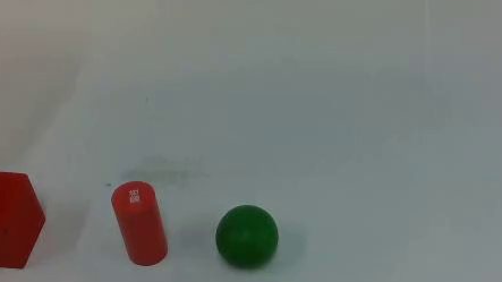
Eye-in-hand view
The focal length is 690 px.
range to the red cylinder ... 45 centimeters
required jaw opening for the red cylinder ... 3 centimeters
